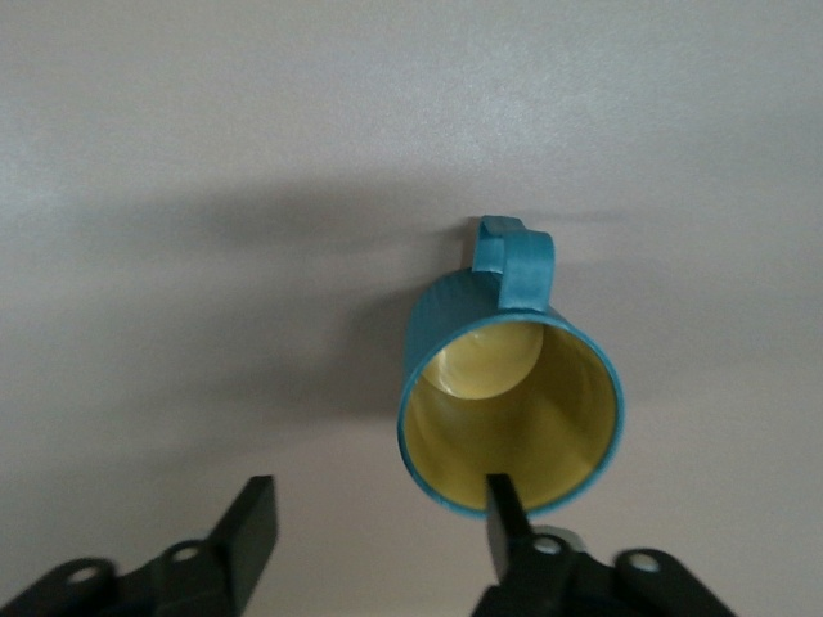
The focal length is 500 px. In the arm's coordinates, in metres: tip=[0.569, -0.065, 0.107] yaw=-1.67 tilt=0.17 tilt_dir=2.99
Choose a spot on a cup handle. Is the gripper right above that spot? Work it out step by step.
Cup handle: at (516, 251)
Going straight down, the gripper lands at: (393, 370)
Gap right in the image ≈ 0.047 m
Gap up in the image ≈ 0.074 m
Image right, in the arm's axes = (cos(yaw), sin(yaw)) = (cos(-1.67), sin(-1.67)) = (-0.099, -0.995)
Image up, in the arm's axes = (-sin(yaw), cos(yaw)) = (0.995, -0.099)
Move = gap right * image right + gap up * image up = 0.047 * (-0.099, -0.995) + 0.074 * (0.995, -0.099) = (0.069, -0.054) m
Goal = tip + move = (0.569, -0.065) + (0.069, -0.054) = (0.638, -0.119) m
Distance to move = sqrt(0.069^2 + (-0.054)^2) = 0.088 m
Lined up (within 0.02 m)? 0.088 >= 0.02, so no
